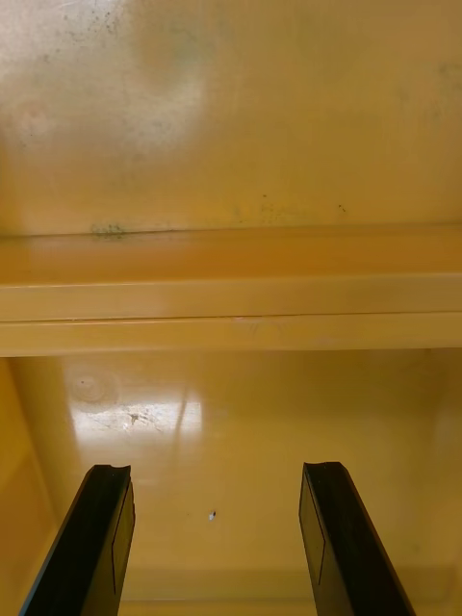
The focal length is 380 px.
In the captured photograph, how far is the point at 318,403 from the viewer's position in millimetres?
231

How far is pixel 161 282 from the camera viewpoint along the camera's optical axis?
0.137m

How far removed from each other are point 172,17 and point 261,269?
11.7 cm

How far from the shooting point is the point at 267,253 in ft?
0.530

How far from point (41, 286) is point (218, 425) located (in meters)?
0.147

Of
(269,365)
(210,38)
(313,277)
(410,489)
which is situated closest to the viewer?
(313,277)

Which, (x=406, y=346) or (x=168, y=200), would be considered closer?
(x=406, y=346)

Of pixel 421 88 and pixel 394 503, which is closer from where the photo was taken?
pixel 421 88

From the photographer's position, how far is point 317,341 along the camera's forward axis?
0.143 meters

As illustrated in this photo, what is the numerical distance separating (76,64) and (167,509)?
0.277m

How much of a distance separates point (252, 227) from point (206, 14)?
0.309ft

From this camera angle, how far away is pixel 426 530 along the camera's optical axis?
27.0 cm

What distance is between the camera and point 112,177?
0.611ft

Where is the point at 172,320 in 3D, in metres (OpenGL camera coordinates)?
(-0.018, -0.008, -0.143)

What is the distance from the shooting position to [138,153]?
18.2cm

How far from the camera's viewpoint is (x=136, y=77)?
0.170 metres

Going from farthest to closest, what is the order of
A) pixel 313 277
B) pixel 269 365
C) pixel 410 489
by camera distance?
pixel 410 489
pixel 269 365
pixel 313 277

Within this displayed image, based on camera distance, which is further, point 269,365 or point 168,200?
point 269,365

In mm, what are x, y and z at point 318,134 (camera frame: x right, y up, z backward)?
(45, 77, -176)

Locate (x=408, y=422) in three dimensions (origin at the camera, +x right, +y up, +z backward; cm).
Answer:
(11.7, -7.7, -23.4)

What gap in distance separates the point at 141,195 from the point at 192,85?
0.056 m

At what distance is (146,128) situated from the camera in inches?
7.00

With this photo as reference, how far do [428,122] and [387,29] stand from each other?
44mm
